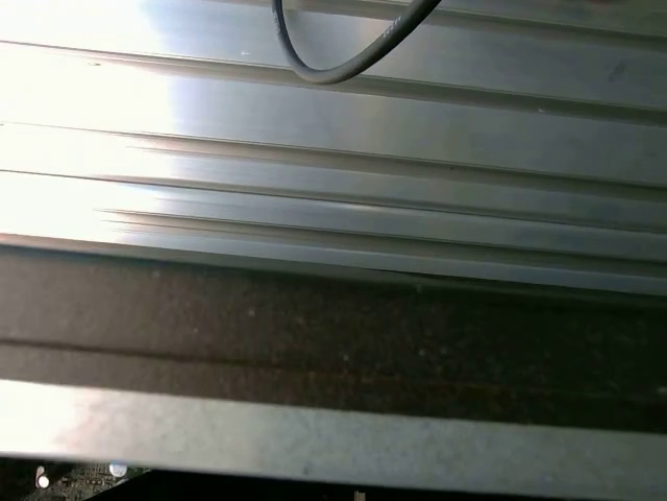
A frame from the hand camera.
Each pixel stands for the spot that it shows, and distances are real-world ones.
Input: Between the spot at pixel (x=536, y=45) and the spot at pixel (x=337, y=112), what's the distance?
Output: 0.110 metres.
Input: Estimate the camera's range to the spot at pixel (x=536, y=45).
Output: 0.215 metres.
Input: What's the depth to the spot at pixel (x=492, y=134)?
Output: 0.225 metres.
Input: Estimate the camera's range to the spot at pixel (x=219, y=134).
Output: 0.220 metres.
Input: What is the true 3D distance from the spot at pixel (x=492, y=134) to the spot at pixel (x=219, y=134)?
Output: 0.148 metres.
Input: Say the depth of the spot at pixel (x=508, y=87).
Output: 0.219 metres.
